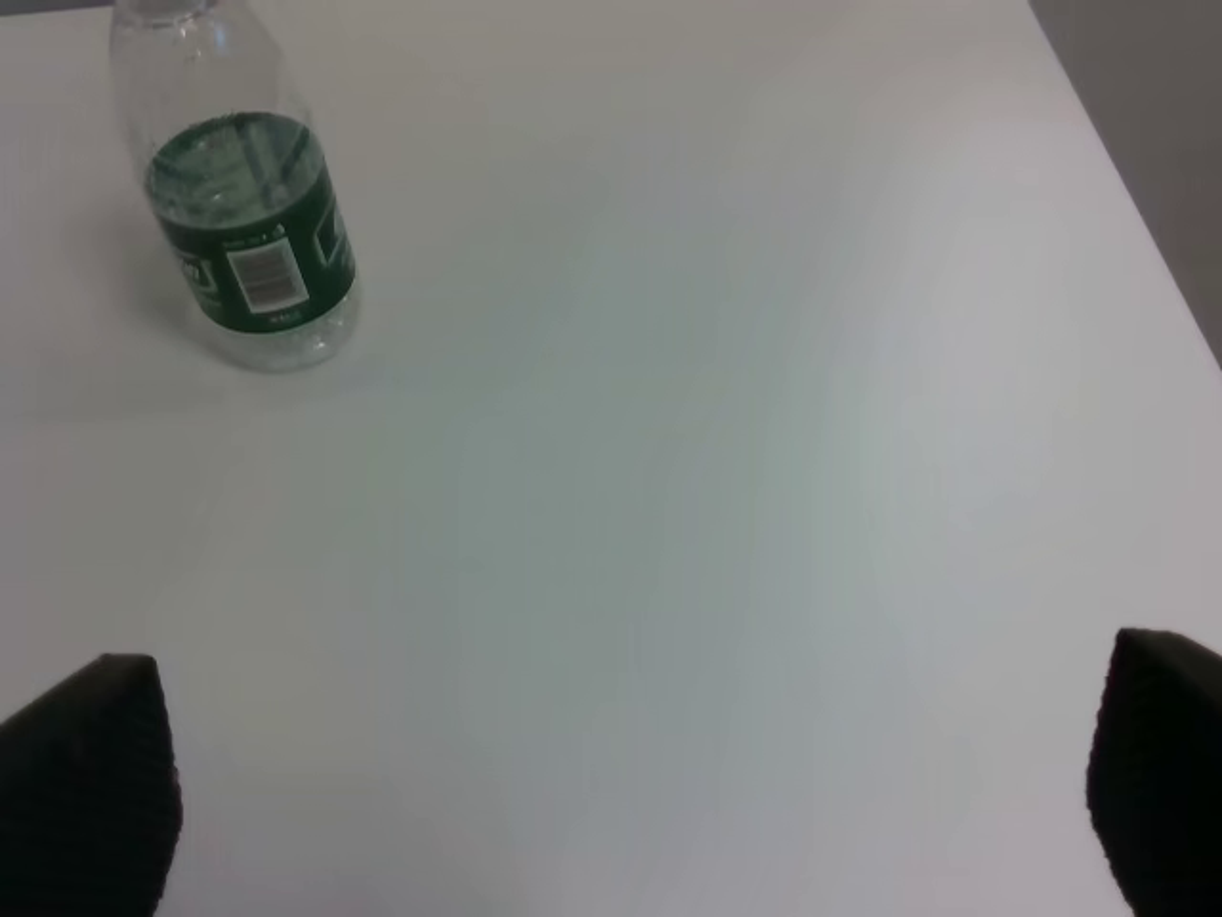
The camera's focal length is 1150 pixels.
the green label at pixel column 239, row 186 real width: 5.6 centimetres
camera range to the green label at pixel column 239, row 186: 36.8 centimetres
